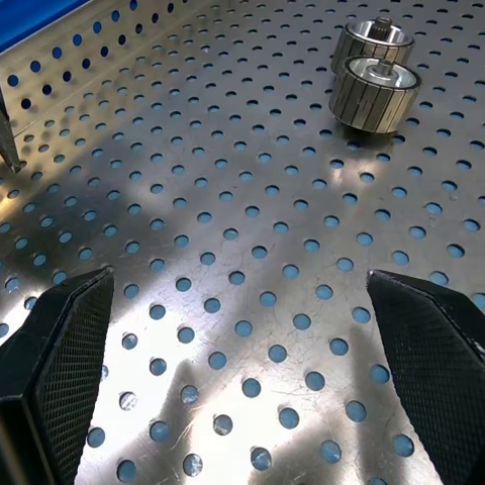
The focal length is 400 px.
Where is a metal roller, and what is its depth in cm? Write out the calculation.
Location: (375, 91)
Edge pixels: (336, 80), (408, 108)
Span in the image = √((408 - 336)² + (108 - 80)²) = 77 px
True span ≈ 3.3 cm
Depth = focal length · true span / span in the image = 400 · 3.3 / 77 = 17.1 cm
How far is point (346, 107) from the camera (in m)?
0.178
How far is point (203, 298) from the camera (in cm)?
15.2
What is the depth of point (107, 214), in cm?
18.1
